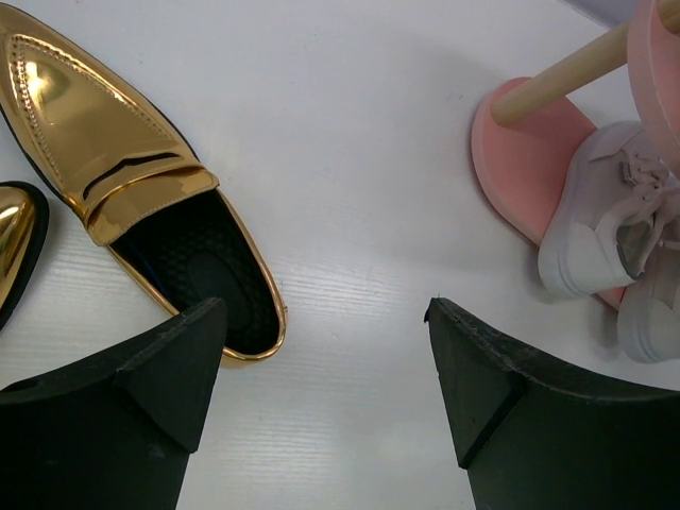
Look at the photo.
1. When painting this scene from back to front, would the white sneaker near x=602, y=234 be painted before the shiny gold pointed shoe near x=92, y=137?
yes
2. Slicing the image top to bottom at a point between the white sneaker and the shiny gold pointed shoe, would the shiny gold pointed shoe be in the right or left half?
left
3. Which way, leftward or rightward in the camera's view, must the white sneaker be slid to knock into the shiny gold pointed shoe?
leftward
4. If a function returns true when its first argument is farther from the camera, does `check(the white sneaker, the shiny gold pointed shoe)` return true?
yes
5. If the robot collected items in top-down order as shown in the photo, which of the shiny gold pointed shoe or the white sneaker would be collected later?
the white sneaker
